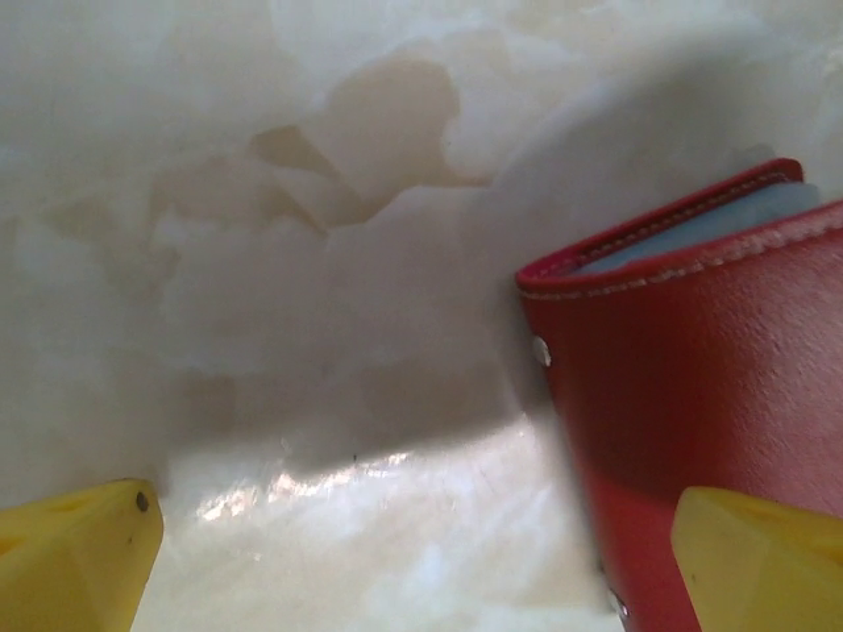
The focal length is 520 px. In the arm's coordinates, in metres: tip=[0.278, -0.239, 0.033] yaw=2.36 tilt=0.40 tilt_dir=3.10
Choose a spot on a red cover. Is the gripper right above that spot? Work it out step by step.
Red cover: at (685, 382)
Spot straight below the gripper: (389, 461)
Gap right in the picture ≈ 0.046 m
Gap up in the picture ≈ 0.023 m
Picture right, in the arm's axes = (cos(yaw), sin(yaw)) = (cos(2.36), sin(2.36)) = (-0.710, 0.704)
Picture up, in the arm's axes = (-sin(yaw), cos(yaw)) = (-0.704, -0.710)
Move = gap right × picture right + gap up × picture up = 0.046 × (-0.710, 0.704) + 0.023 × (-0.704, -0.710) = (-0.049, 0.016) m
Target = tip + move = (0.278, -0.239) + (-0.049, 0.016) = (0.229, -0.223) m
Length of the move = √((-0.049)² + 0.016²) = 0.052 m
Lined up (within 0.02 m)? 0.052 ≥ 0.02, so no
